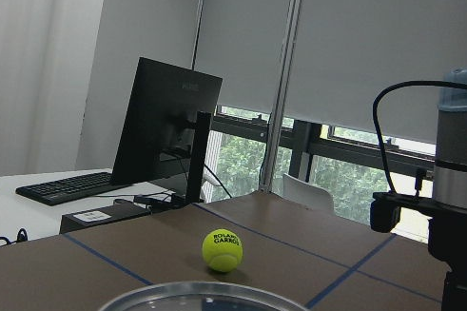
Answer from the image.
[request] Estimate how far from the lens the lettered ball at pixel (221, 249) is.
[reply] About 72.2 centimetres
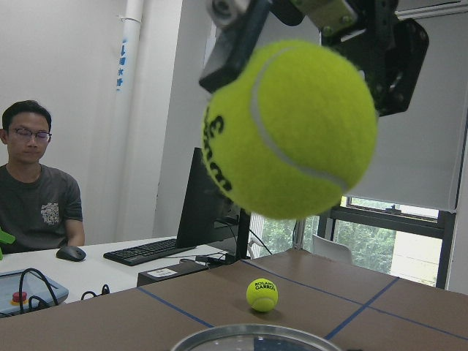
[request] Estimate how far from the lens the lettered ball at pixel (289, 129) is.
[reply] About 10.9 centimetres
